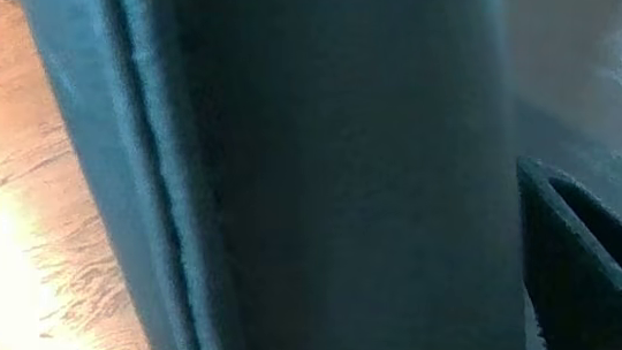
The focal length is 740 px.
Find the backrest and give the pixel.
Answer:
(323, 193)

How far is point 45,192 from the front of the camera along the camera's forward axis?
1171mm

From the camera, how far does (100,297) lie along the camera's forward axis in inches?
39.35

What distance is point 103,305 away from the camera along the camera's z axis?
3.242 ft

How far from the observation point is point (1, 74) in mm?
1450
